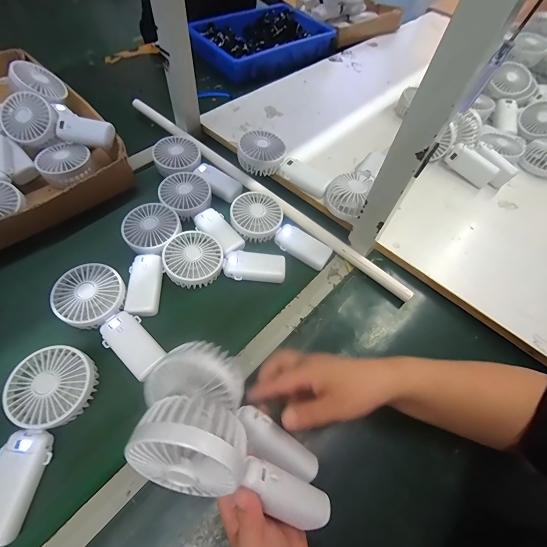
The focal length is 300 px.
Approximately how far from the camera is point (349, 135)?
2.148 ft

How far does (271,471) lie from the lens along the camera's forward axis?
0.812ft

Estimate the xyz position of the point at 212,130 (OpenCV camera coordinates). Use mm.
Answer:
(-125, -294, 608)

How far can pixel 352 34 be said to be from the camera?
2.861 ft

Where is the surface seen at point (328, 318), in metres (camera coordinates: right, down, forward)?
(0.080, 0.065, 0.435)

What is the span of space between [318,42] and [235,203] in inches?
25.24

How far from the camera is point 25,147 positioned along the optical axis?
52.6 centimetres

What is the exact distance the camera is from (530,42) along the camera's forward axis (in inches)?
27.54

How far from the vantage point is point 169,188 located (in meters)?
0.504

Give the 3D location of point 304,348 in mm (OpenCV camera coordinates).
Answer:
(42, 101, 406)

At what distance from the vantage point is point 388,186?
1.234 feet

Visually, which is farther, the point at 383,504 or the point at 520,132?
the point at 520,132

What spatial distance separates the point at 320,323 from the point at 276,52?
0.726m

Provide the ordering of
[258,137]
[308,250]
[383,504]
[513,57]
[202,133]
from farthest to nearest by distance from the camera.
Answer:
[513,57] → [202,133] → [258,137] → [308,250] → [383,504]

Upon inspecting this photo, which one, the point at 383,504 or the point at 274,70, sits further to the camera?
the point at 274,70

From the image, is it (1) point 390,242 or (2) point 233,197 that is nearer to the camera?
(1) point 390,242

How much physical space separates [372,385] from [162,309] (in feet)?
0.977

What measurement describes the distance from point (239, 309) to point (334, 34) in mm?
851

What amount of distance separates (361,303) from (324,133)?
0.413 meters

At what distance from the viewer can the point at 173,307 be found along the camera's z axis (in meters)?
0.434

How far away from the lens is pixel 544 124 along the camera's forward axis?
64.7 cm

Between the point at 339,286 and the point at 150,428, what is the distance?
32.9cm

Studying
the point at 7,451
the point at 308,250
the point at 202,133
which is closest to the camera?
the point at 7,451
